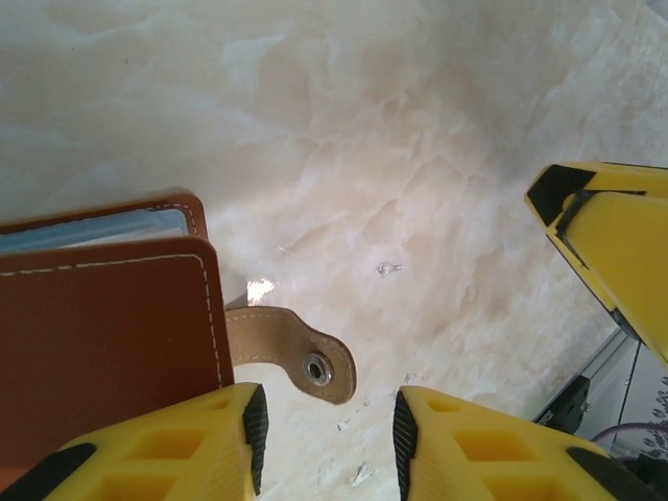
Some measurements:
Can you see whether the surface at column 587, row 344 or the surface at column 18, row 308 is farther from the camera?
the surface at column 587, row 344
Along the viewing direction, how far away is the surface at column 480, row 353? Answer in centimetres.
26.7 centimeters
Does the surface at column 423, row 231 lie farther from the camera than the surface at column 496, row 341?
nope
Can you tell how far the surface at column 62, row 347 is from the camera? Answer in centimetres.
8.3 centimeters
